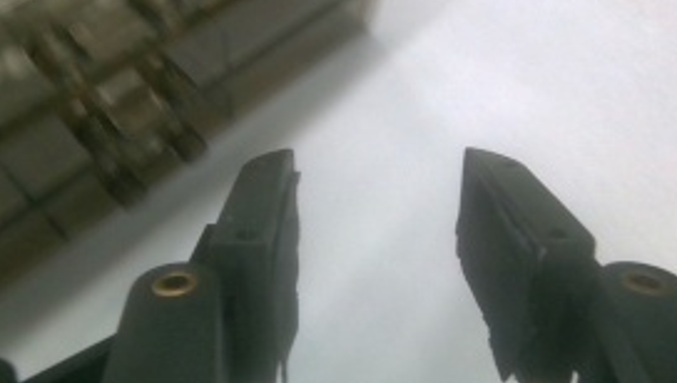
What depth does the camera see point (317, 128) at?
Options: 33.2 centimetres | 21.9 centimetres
21.9 centimetres
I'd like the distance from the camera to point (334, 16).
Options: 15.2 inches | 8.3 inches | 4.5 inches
8.3 inches
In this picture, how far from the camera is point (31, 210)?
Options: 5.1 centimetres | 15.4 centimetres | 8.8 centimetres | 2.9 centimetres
15.4 centimetres
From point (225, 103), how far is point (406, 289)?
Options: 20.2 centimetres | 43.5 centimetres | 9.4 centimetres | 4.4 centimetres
9.4 centimetres
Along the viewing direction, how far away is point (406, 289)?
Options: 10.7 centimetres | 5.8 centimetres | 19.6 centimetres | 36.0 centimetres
19.6 centimetres
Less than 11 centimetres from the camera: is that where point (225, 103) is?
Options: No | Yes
No
